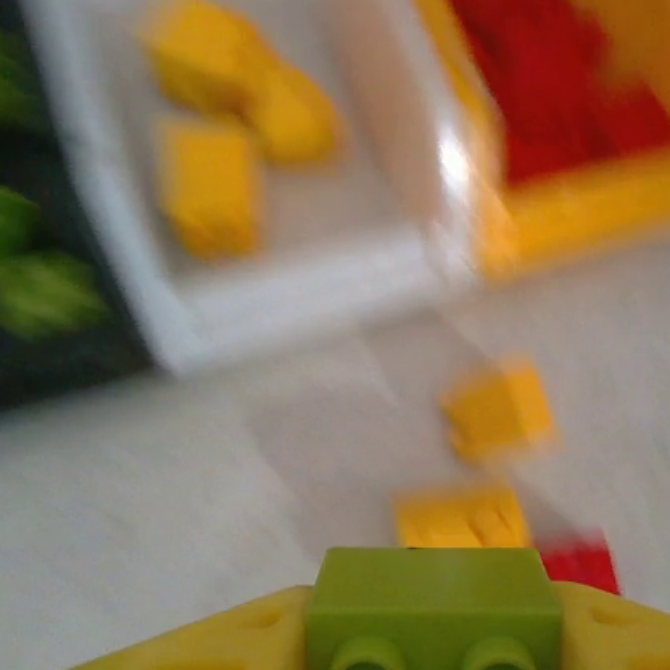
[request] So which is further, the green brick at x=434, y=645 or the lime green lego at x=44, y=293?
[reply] the lime green lego
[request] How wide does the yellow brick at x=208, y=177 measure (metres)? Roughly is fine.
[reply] 0.03 m
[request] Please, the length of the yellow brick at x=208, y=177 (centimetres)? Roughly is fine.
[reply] 5 cm
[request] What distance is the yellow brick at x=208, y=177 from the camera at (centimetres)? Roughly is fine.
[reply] 24 cm
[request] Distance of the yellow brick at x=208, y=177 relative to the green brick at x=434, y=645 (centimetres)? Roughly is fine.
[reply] 21 cm
